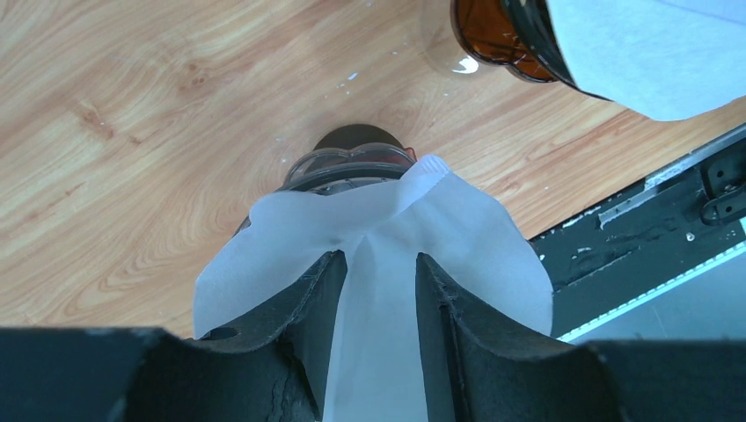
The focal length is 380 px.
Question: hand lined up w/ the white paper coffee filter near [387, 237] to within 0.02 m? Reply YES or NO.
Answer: YES

